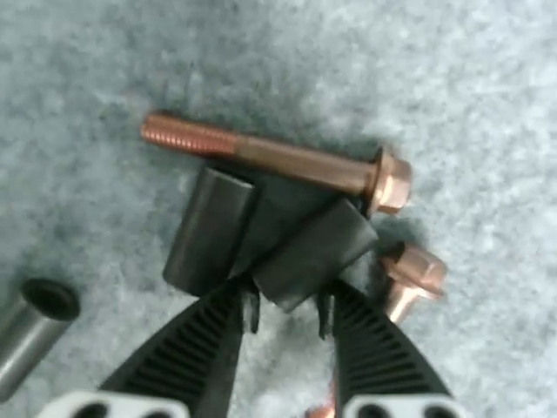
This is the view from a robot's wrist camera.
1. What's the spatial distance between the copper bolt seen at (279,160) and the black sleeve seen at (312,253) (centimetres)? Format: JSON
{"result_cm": 2.9}
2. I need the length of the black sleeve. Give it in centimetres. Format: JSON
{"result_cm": 3.8}
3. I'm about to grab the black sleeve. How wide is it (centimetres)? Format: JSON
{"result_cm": 1.8}
